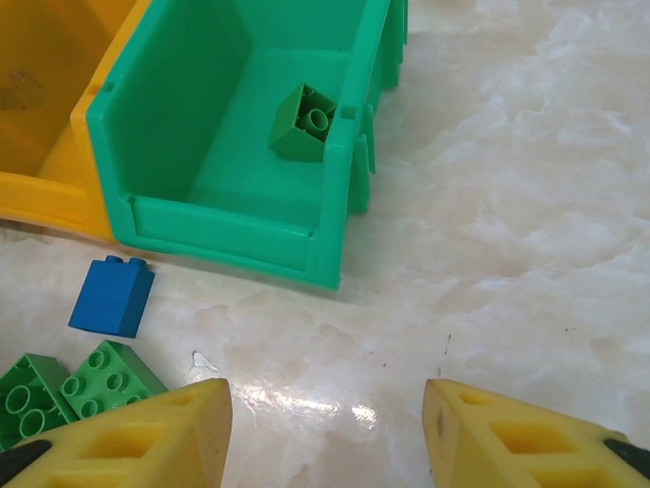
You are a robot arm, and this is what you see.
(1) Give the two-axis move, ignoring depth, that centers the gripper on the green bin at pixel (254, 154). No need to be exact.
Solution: left 4 cm, up 2 cm
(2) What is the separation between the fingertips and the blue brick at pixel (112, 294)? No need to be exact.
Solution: 17 cm
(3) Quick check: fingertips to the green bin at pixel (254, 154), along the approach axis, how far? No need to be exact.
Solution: 18 cm
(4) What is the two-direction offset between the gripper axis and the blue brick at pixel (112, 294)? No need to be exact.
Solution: left 11 cm, down 4 cm
